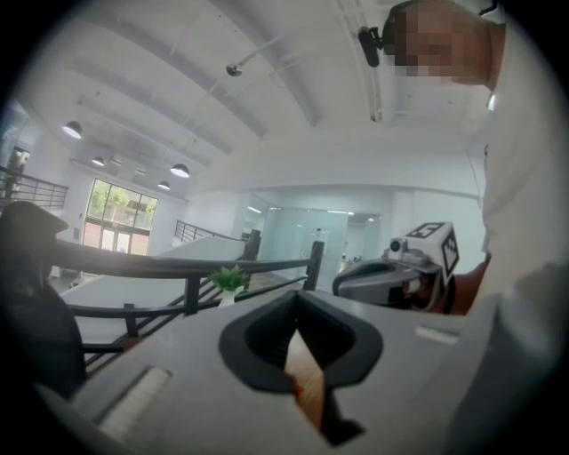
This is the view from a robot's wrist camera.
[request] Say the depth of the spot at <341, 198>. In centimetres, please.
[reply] about 389.8 centimetres
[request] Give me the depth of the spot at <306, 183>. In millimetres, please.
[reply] about 2260 millimetres
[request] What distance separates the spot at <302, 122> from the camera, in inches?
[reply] about 99.3 inches
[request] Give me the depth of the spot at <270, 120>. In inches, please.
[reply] about 106.3 inches
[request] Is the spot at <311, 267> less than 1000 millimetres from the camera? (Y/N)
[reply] N
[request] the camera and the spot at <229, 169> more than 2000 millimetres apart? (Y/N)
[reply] Y
